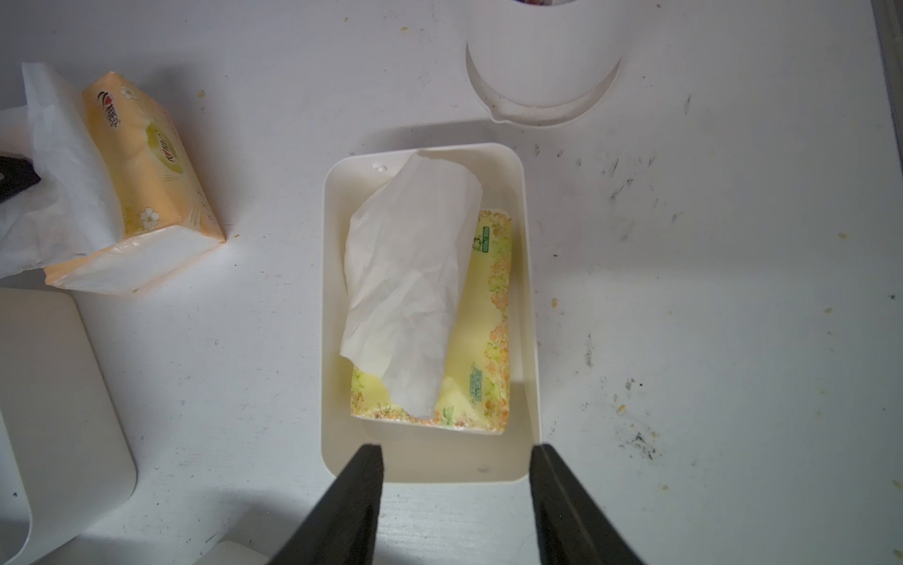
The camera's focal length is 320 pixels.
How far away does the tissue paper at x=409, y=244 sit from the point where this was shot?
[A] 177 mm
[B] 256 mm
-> A
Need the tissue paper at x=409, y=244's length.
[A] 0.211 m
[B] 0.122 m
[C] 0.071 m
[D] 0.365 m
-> B
